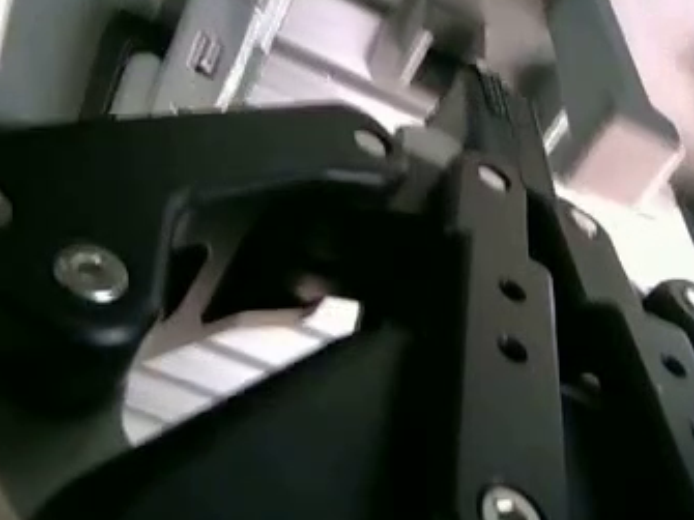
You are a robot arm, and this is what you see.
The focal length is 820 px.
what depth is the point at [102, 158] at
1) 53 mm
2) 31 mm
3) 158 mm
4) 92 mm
4)
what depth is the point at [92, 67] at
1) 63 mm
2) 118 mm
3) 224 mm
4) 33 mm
3)
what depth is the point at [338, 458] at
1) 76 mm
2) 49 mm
1)
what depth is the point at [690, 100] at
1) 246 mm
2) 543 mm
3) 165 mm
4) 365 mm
4)
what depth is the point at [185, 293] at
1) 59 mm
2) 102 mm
2)
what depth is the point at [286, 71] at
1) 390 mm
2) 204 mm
1)
